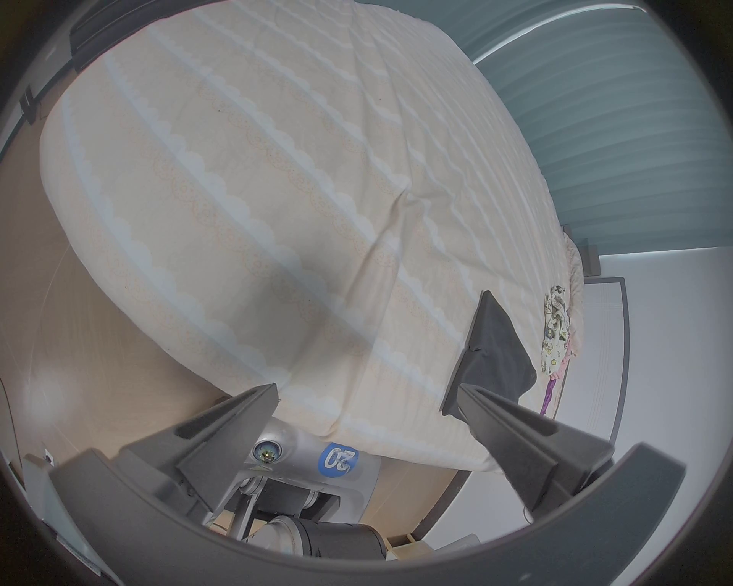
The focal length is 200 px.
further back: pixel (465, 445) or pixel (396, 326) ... pixel (465, 445)
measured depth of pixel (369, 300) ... 18.5 centimetres
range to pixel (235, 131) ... 12.4 centimetres
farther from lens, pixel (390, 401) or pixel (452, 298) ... pixel (452, 298)
